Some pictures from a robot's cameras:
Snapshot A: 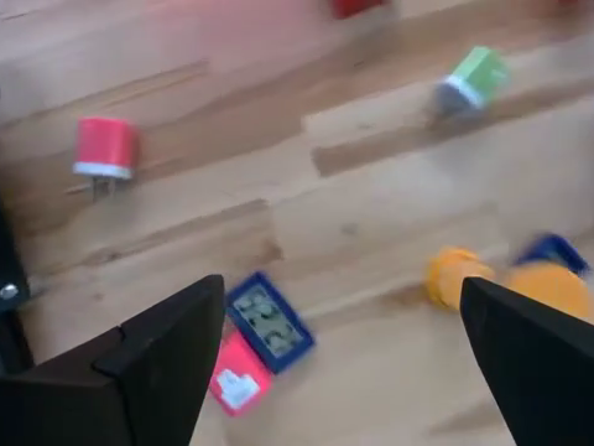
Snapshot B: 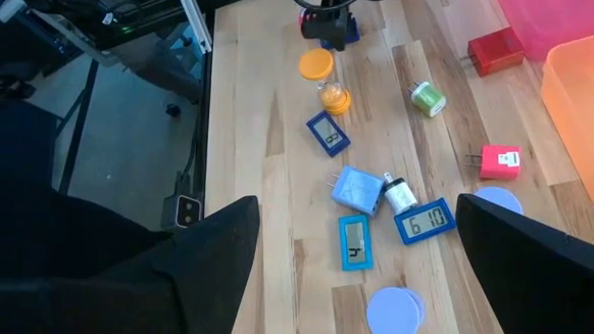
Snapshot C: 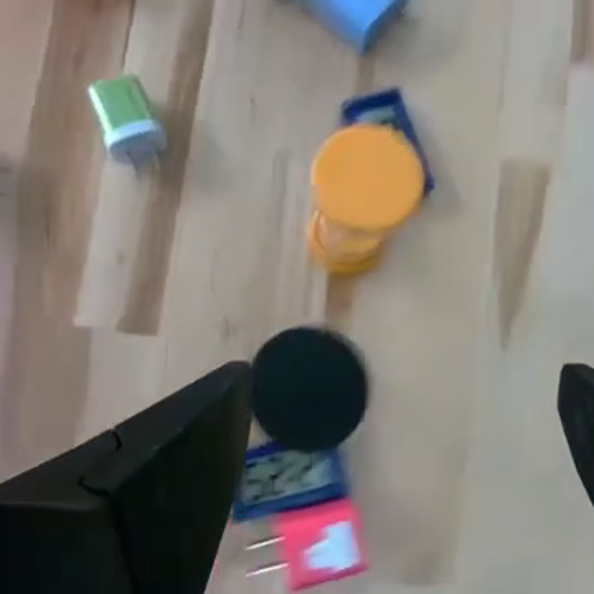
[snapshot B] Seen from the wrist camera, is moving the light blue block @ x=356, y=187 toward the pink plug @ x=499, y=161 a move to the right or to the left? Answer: right
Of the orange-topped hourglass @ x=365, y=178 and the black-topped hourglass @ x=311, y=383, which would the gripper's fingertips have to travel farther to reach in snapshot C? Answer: the orange-topped hourglass
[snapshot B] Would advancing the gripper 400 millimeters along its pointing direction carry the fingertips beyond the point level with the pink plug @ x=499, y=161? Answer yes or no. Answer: yes
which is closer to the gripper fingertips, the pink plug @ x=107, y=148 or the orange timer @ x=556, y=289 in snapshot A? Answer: the orange timer
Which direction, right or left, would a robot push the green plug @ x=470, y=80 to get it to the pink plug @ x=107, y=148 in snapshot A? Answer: left
